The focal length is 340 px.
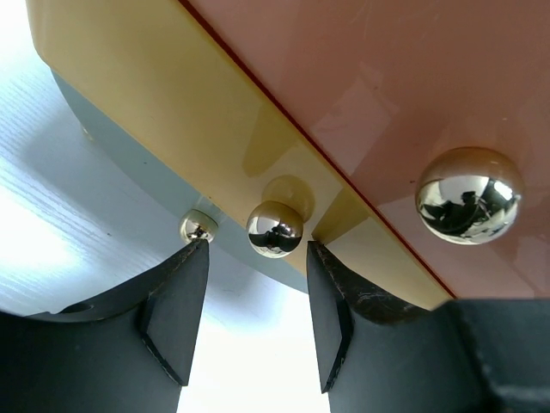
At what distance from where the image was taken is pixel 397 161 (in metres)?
0.092

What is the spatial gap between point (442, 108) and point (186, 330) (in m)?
0.098

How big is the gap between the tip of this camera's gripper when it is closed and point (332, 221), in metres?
0.038

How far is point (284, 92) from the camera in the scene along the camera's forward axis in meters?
0.091

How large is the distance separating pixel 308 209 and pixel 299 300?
0.680ft

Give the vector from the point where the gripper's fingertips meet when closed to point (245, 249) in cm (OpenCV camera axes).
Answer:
(-0.9, 0.8, 6.0)

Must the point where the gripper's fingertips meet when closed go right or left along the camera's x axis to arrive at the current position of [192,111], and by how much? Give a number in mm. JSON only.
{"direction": "left", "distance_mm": 20}

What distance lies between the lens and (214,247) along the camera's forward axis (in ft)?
0.893

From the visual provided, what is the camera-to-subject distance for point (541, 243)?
9.9 centimetres

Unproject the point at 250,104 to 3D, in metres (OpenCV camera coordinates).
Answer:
(-0.005, -0.031, 0.099)

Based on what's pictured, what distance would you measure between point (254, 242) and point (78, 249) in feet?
0.476

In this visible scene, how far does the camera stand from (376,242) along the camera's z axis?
0.129 metres

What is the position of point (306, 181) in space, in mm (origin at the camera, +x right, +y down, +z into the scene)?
(13, -10, 116)

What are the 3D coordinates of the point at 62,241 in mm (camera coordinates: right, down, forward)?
(-131, 20, 212)

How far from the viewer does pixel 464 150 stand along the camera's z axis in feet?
0.257

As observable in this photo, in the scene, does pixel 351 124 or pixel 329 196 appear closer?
pixel 351 124

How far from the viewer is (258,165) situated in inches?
4.73

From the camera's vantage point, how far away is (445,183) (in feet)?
0.255

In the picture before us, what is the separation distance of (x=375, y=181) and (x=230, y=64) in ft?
0.176

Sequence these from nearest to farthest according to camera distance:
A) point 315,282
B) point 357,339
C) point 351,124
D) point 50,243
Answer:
point 357,339, point 351,124, point 315,282, point 50,243

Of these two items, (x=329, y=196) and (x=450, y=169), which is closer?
(x=450, y=169)

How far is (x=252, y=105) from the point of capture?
99 mm

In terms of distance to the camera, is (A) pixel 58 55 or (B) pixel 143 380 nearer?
(B) pixel 143 380

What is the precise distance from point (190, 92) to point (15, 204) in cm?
16.2

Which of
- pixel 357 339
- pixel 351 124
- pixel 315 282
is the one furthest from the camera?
pixel 315 282

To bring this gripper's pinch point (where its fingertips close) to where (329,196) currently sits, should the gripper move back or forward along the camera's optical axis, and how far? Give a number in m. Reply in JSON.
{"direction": "back", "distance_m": 0.032}

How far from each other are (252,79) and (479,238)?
70 millimetres
